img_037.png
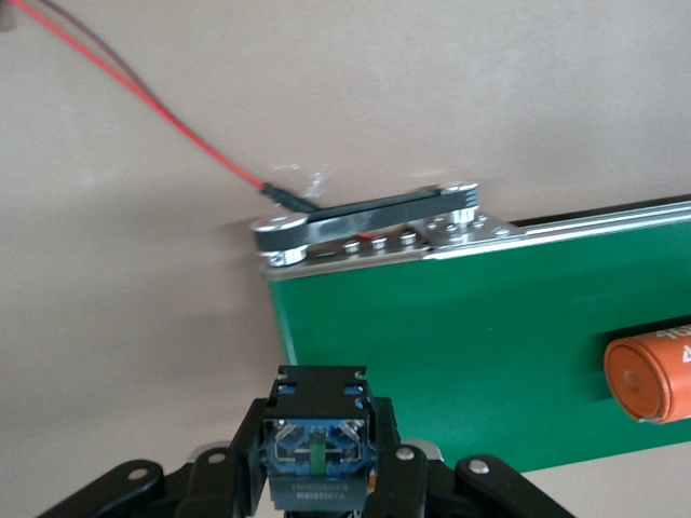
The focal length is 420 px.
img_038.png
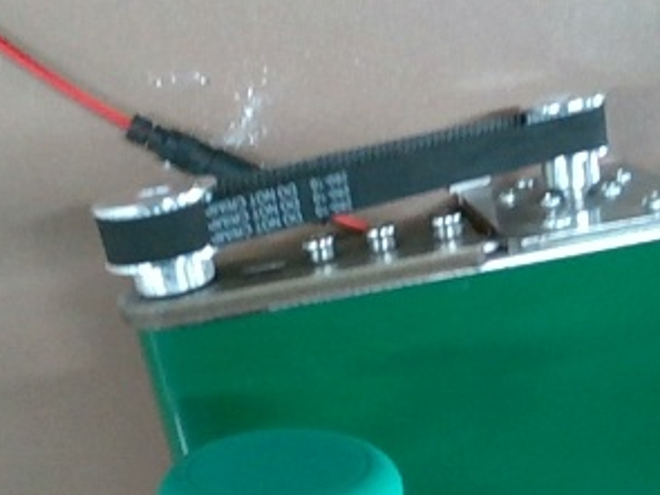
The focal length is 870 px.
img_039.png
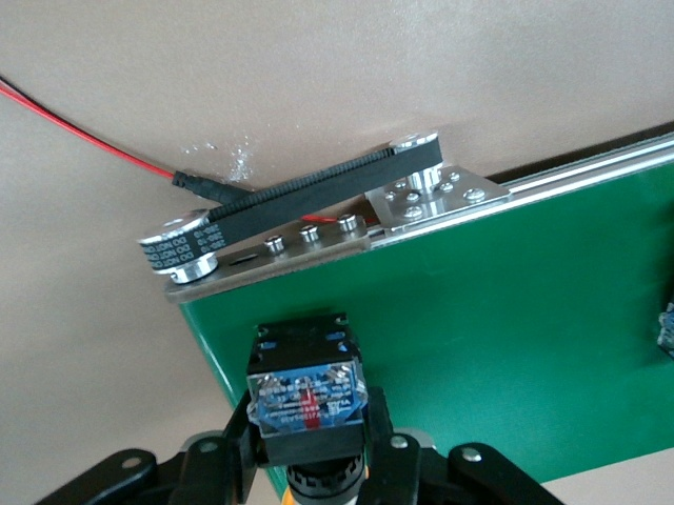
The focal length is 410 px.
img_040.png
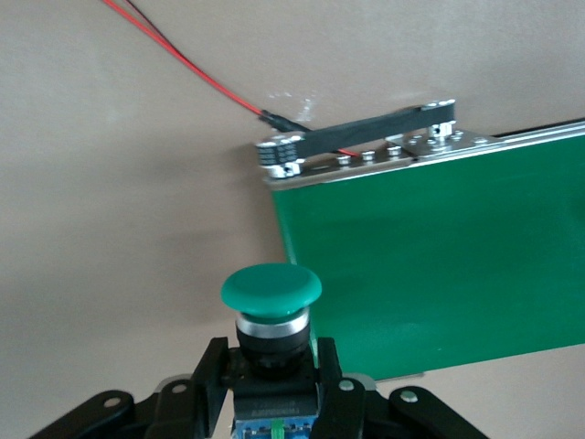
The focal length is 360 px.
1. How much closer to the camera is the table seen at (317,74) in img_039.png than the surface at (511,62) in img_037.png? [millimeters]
59 mm.
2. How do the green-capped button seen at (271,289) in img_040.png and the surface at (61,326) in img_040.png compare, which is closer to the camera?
The green-capped button seen at (271,289) in img_040.png.
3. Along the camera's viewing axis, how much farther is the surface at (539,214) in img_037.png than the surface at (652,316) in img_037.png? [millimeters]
47 mm.
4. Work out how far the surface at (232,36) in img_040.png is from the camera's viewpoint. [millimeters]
227 mm.
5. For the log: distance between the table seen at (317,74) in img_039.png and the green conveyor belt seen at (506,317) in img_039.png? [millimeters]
136 mm.
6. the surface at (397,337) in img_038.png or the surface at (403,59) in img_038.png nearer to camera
The surface at (397,337) in img_038.png.
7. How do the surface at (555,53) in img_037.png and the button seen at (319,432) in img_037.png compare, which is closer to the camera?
The button seen at (319,432) in img_037.png.
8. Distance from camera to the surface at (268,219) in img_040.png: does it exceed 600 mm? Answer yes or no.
No.
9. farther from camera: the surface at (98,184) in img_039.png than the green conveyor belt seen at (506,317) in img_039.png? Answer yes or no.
Yes.
